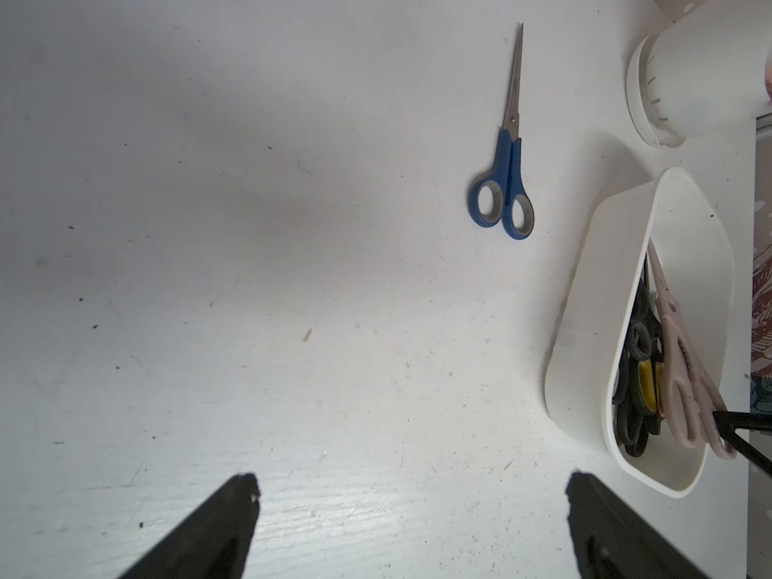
The white domed container at (x=711, y=79), when compared with the blue scissors at (x=507, y=172) in the photo, sits on the right.
The sideways direction that takes the gripper toward the box at (x=591, y=313) is right.
Gripper direction (vertical, image) to get closer to the blue scissors at (x=507, y=172): up.
Vertical direction in the photo, the blue scissors at (x=507, y=172) to the white domed container at (x=711, y=79): up.
the on-screen vertical direction for getting the box at (x=591, y=313) to the white domed container at (x=711, y=79) is up
